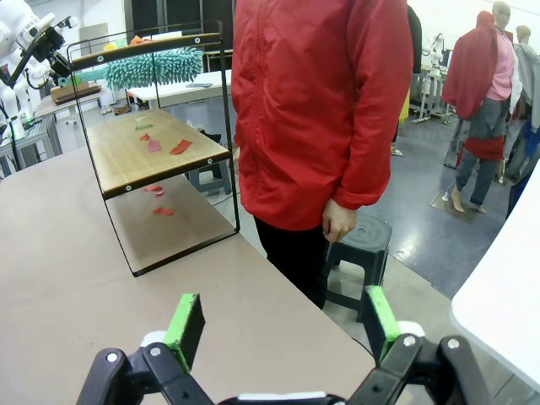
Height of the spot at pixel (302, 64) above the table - 28.5 centimetres
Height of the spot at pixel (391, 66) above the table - 29.7 centimetres
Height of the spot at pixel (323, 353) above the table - 0.0 centimetres
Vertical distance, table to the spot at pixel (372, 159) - 12.7 centimetres
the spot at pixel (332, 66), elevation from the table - 28.3 centimetres
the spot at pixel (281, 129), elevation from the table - 15.9 centimetres
